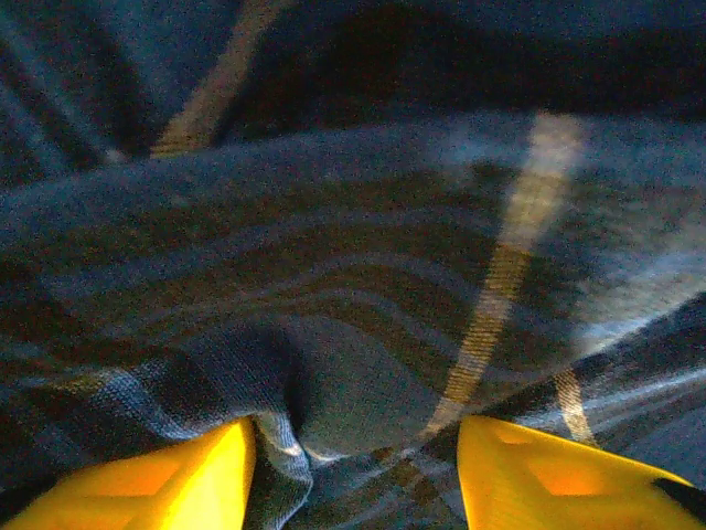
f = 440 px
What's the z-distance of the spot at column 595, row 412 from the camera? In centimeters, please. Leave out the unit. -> 8.5
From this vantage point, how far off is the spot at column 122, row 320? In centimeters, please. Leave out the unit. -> 7.0
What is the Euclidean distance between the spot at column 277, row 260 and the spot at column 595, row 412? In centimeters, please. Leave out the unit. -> 6.8
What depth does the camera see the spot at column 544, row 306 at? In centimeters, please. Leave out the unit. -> 7.2
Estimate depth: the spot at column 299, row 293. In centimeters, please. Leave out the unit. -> 7.5
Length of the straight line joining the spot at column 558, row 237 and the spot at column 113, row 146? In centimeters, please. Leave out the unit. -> 7.0
